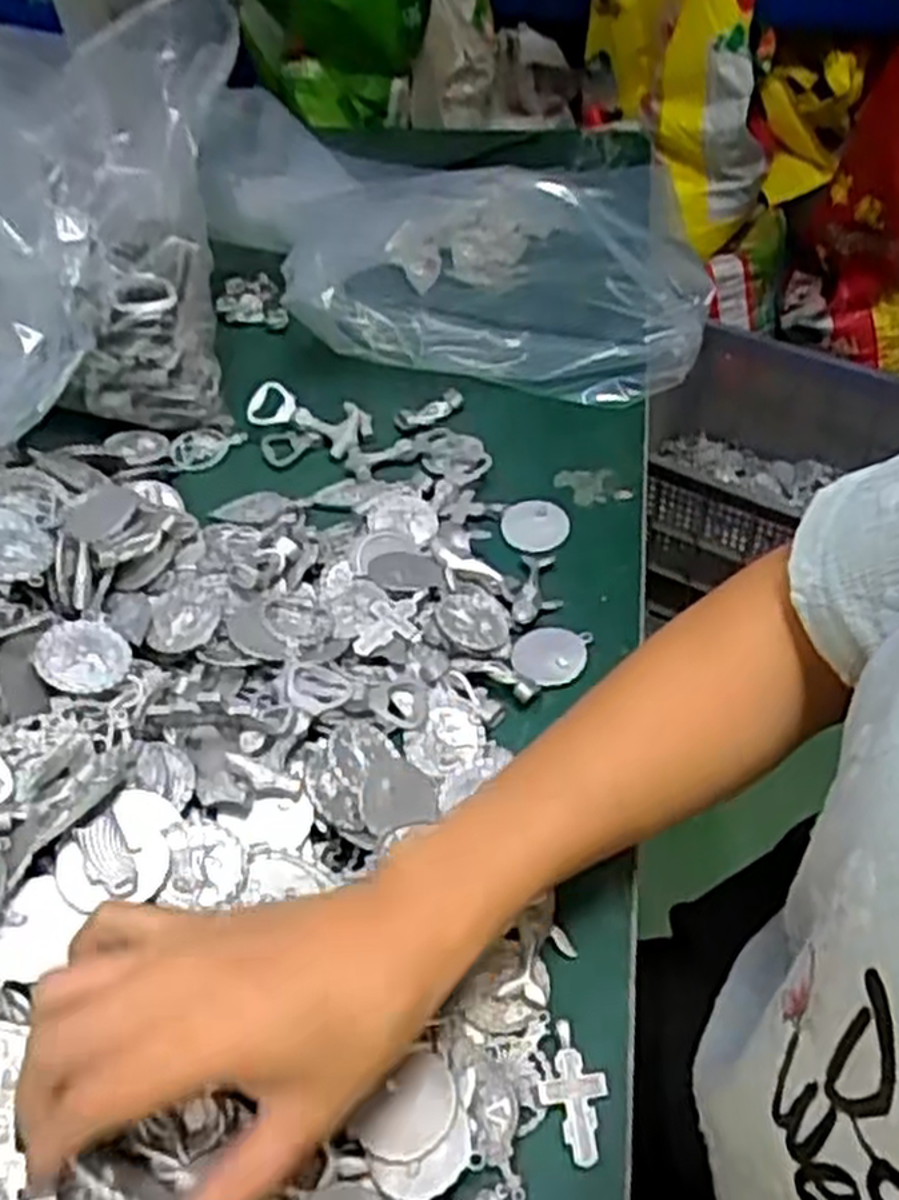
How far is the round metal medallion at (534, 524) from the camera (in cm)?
56.3
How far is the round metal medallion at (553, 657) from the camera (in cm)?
50.3
